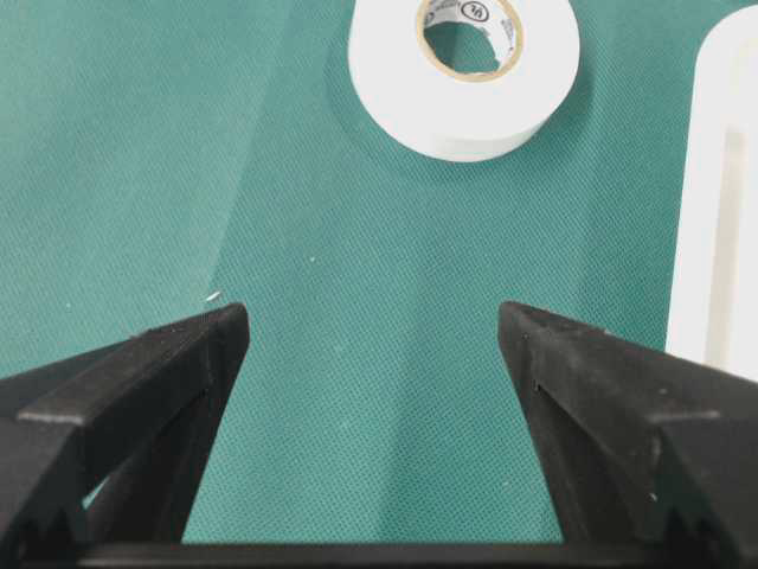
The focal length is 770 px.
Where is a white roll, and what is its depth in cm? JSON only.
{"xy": [456, 117], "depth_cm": 24.4}
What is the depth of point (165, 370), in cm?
11.2
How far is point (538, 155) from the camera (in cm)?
26.6
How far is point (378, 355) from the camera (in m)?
0.242
